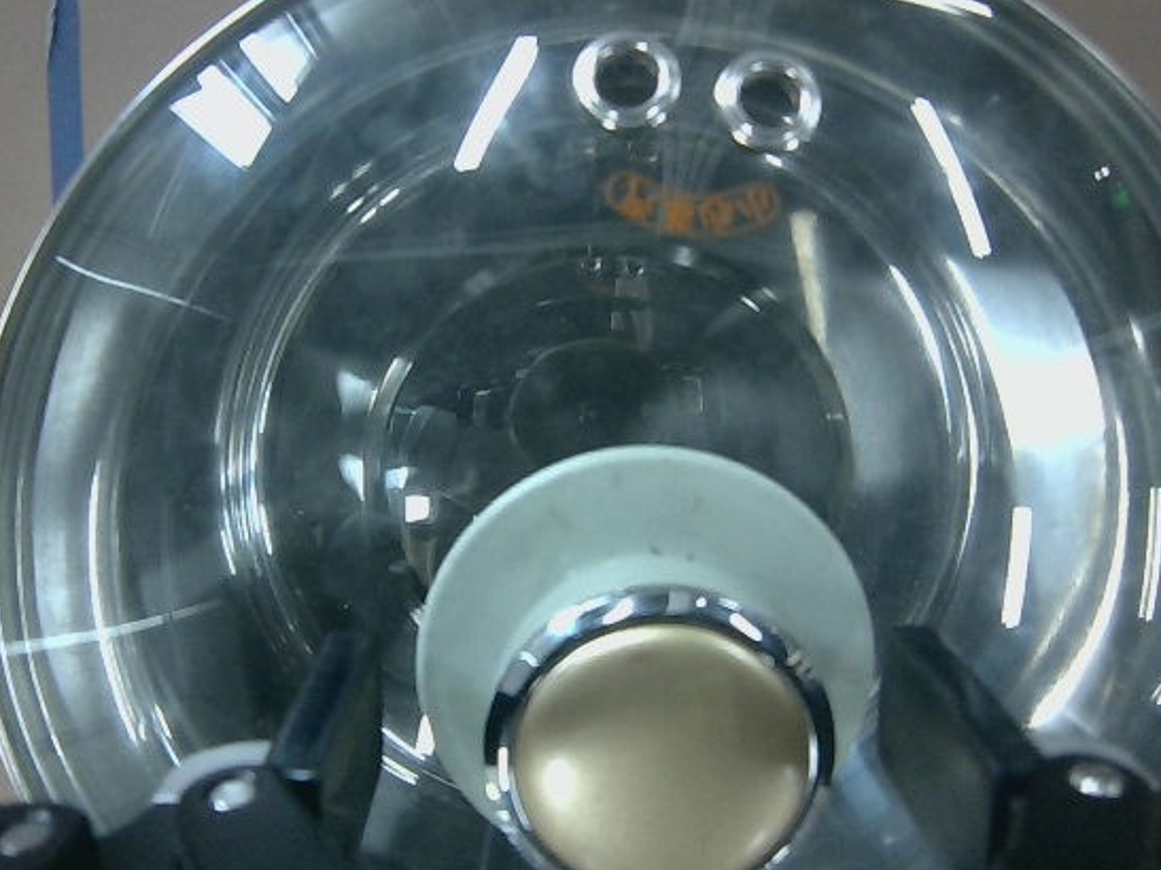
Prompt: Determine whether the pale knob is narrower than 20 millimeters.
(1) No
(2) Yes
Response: (1) No

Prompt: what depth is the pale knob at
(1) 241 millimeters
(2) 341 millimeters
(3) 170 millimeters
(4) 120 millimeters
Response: (4) 120 millimeters

